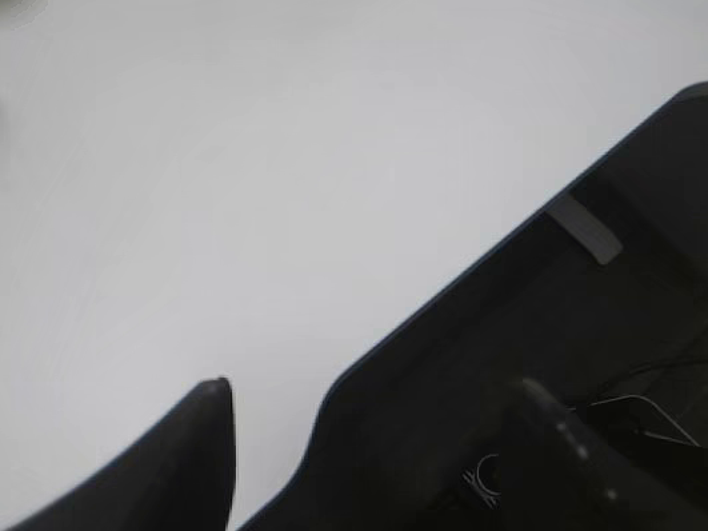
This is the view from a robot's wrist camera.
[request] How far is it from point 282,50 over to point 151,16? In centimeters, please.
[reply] 9.2 cm
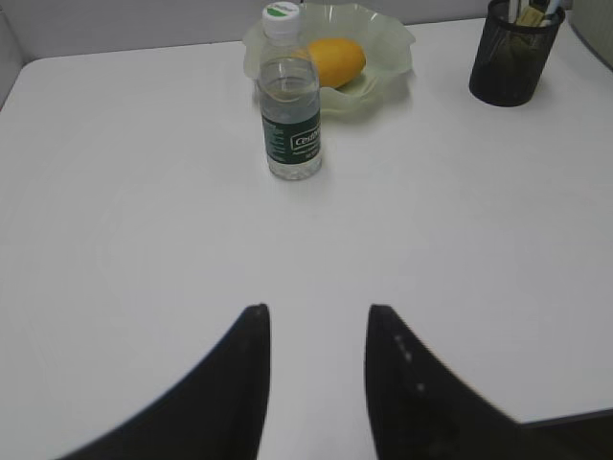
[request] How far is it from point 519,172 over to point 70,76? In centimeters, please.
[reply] 57.0 cm
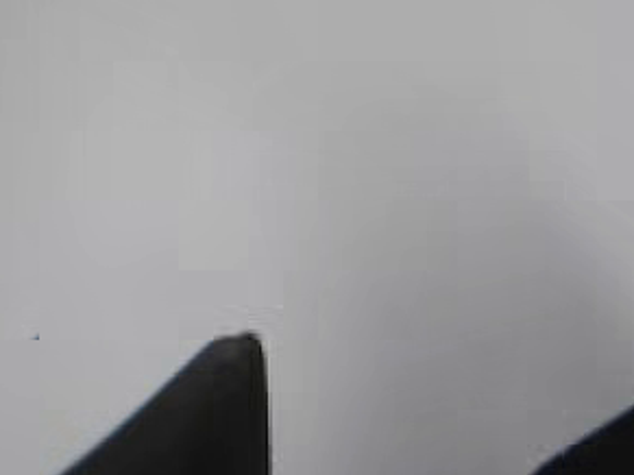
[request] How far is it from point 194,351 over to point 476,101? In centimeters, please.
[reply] 11.4 cm
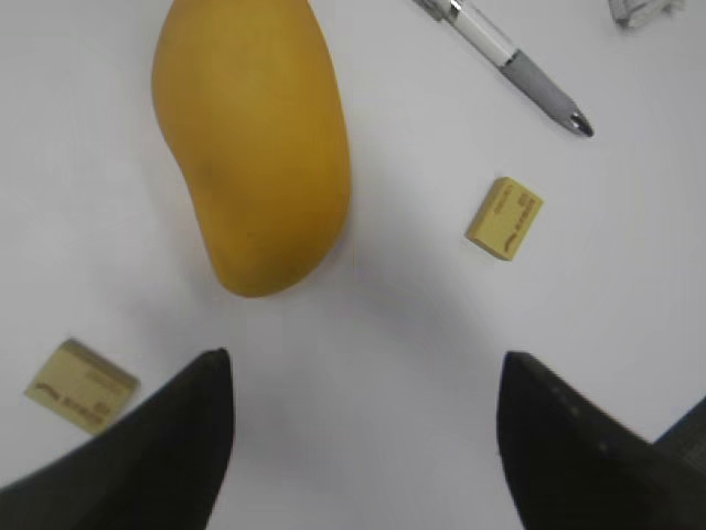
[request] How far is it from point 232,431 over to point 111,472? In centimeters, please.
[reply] 4.6 cm
